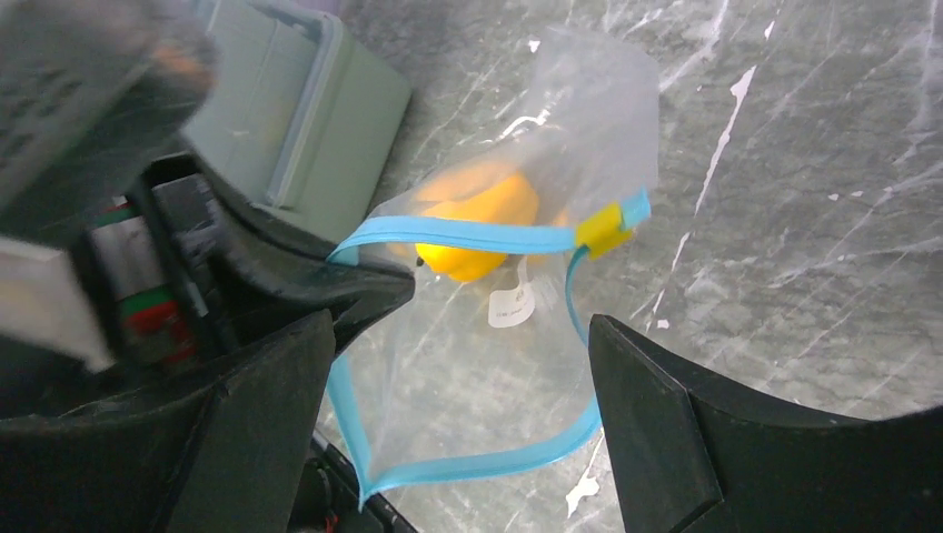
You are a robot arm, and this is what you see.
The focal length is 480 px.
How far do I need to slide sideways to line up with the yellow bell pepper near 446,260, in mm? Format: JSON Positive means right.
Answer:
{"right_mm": -18}
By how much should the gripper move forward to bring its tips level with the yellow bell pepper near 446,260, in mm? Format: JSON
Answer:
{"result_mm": 134}
